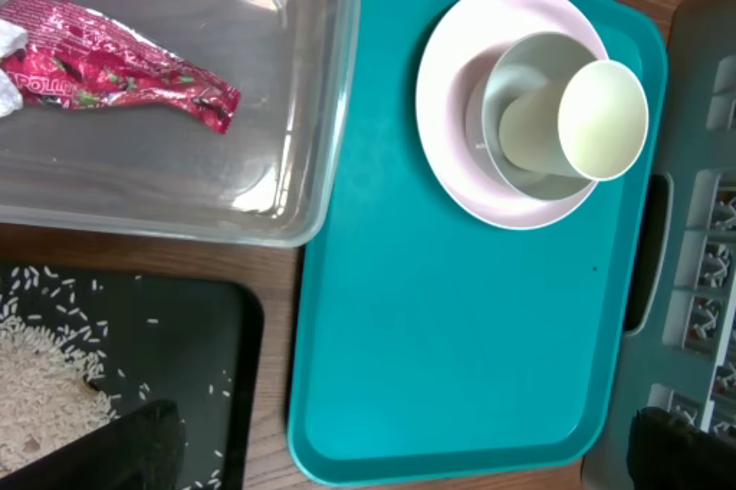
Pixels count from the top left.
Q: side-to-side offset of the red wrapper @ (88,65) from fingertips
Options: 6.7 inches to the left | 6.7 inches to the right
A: 6.7 inches to the left
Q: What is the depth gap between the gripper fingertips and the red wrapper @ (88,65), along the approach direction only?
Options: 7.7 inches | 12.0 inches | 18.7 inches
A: 7.7 inches
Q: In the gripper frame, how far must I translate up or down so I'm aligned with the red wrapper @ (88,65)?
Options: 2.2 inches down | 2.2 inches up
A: 2.2 inches up
